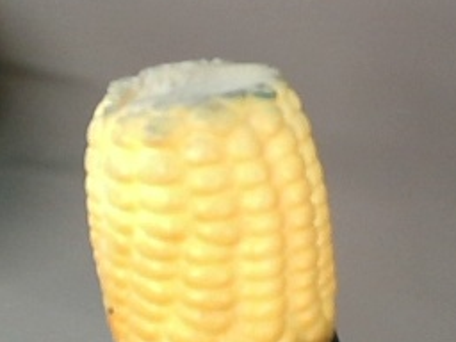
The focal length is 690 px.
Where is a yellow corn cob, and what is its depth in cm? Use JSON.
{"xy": [205, 195], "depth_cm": 11.5}
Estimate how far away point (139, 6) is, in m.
0.43
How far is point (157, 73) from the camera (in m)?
0.13
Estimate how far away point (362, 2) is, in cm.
41.3
